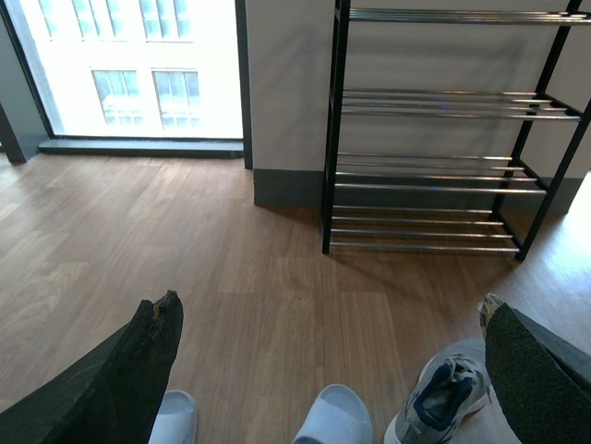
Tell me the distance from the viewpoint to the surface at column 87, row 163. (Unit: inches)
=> about 54.9 in
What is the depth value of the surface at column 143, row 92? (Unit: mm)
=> about 1605 mm
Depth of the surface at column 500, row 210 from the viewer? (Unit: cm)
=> about 111.4 cm
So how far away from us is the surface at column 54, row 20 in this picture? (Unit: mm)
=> about 1448 mm
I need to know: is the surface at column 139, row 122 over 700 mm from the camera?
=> yes
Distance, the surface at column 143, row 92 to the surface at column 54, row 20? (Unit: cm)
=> about 40.1 cm
